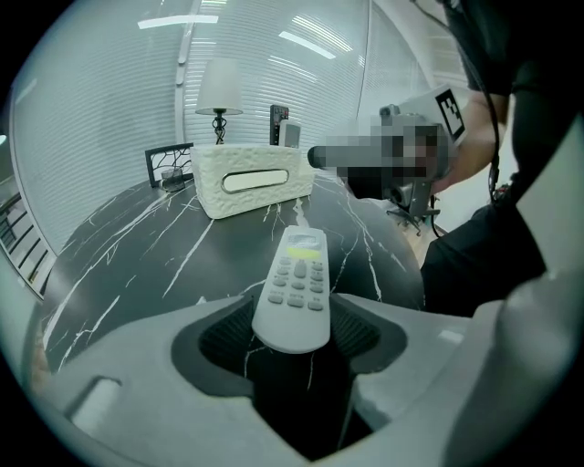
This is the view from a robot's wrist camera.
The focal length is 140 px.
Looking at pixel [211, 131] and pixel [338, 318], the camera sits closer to pixel [338, 318].
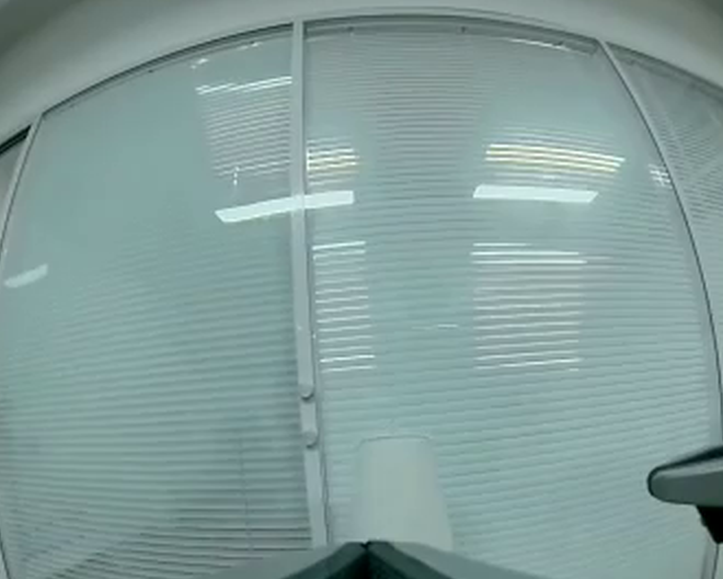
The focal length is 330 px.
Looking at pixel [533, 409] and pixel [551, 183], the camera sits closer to pixel [533, 409].
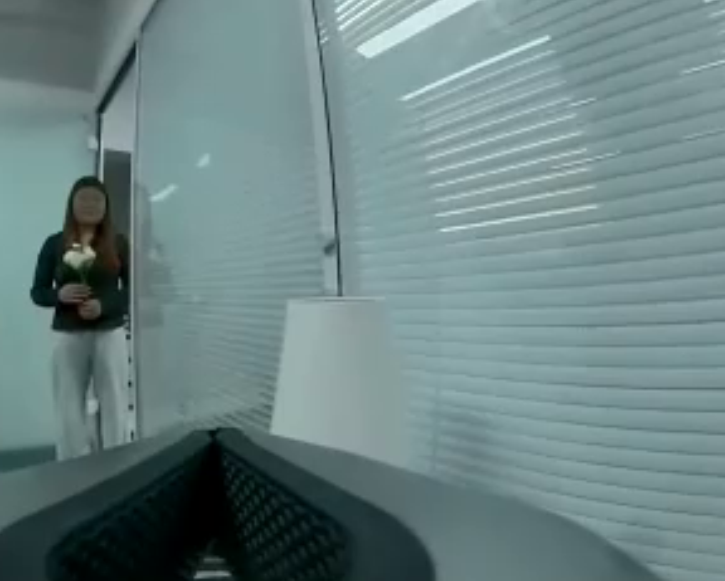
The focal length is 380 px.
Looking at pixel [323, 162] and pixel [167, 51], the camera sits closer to pixel [323, 162].
